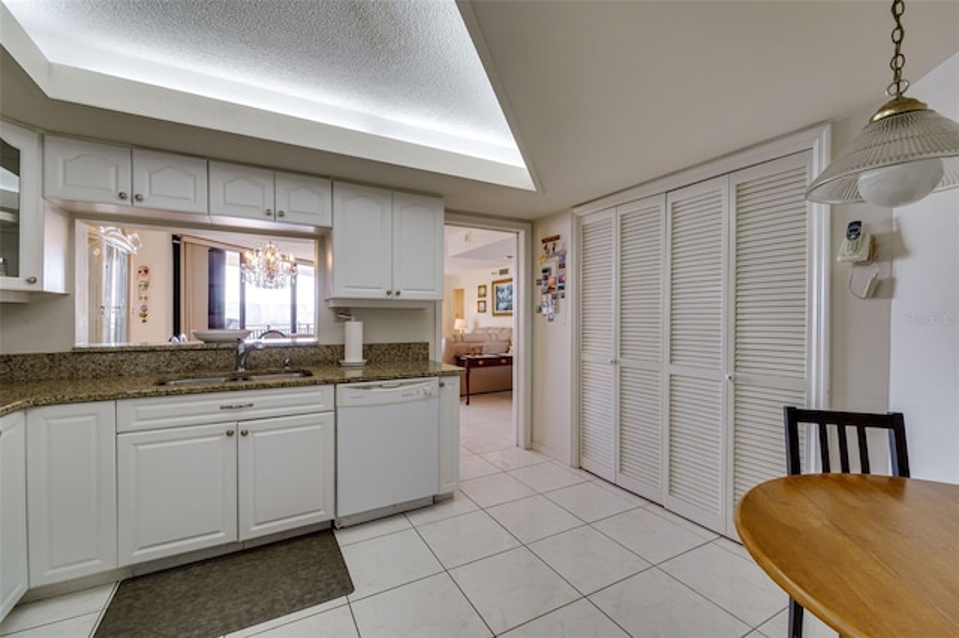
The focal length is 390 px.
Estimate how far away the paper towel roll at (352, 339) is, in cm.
276.2
